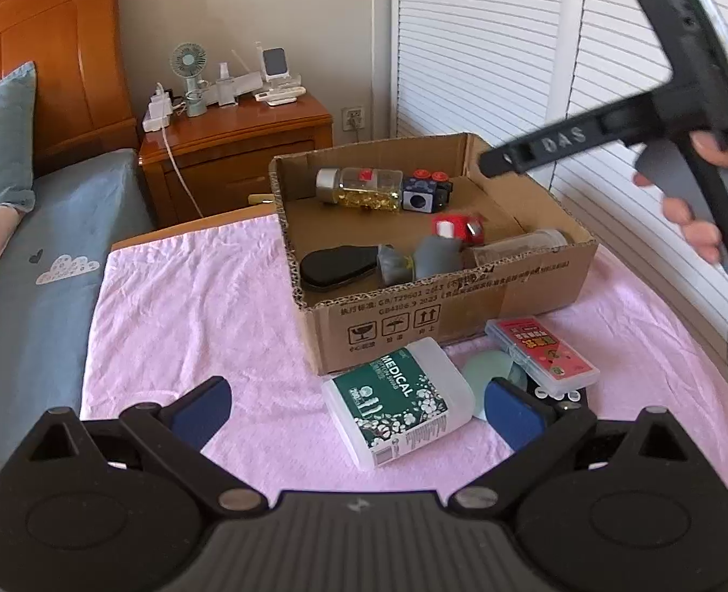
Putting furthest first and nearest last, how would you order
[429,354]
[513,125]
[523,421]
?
[513,125]
[429,354]
[523,421]

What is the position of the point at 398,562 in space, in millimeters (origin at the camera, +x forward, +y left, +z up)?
(47, -5, -37)

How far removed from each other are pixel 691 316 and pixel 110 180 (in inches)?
44.27

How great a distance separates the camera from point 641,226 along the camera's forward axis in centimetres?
51.6

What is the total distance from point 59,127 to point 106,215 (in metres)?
0.444

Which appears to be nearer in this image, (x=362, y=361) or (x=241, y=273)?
(x=362, y=361)

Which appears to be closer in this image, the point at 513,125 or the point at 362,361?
the point at 362,361

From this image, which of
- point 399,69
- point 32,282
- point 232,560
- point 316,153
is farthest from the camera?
point 399,69

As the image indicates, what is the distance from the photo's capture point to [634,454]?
6.5 cm

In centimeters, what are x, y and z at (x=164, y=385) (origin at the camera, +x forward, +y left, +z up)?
(28.8, 15.9, -7.3)

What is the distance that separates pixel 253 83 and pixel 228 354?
95.9 centimetres

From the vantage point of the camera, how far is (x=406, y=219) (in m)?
0.422

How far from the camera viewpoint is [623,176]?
1.716 ft

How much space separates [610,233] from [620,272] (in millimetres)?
273

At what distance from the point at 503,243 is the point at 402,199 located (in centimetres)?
14.7

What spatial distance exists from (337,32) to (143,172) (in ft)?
2.489

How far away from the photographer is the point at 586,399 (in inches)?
10.36

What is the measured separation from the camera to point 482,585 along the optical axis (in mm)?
41

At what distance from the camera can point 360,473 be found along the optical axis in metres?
0.243

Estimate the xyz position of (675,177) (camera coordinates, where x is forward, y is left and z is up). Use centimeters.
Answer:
(15.7, -16.4, 6.0)

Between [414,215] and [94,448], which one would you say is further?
[414,215]

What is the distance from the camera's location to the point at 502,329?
0.291 metres

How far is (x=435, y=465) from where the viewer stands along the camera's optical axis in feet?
0.809
